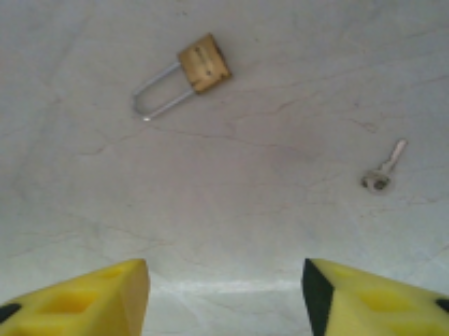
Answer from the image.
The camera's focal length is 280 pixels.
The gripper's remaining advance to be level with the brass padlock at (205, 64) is 11.3 cm.
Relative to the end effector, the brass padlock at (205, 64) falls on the left.
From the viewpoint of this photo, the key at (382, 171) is 16.0 cm away.
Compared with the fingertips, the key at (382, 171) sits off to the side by 9.3 cm to the right.
